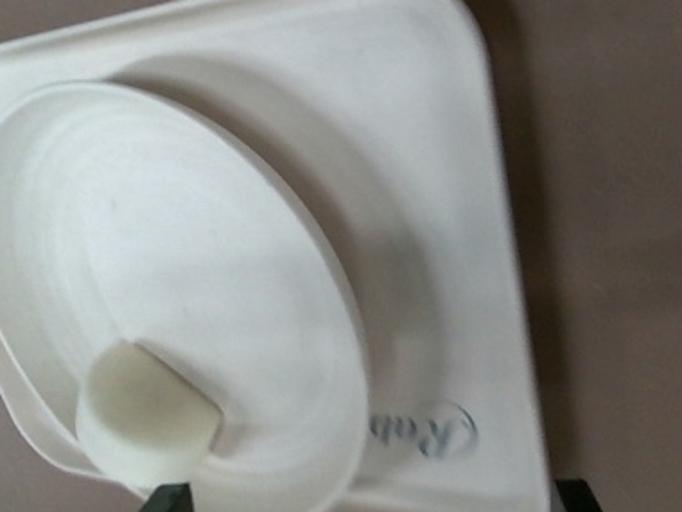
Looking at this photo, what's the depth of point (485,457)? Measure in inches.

10.4 inches

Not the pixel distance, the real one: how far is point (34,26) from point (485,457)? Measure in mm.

256 millimeters

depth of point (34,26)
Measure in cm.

30.4 centimeters

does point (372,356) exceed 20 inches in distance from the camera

No

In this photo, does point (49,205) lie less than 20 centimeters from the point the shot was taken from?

No

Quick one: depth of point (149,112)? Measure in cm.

28.4 centimeters

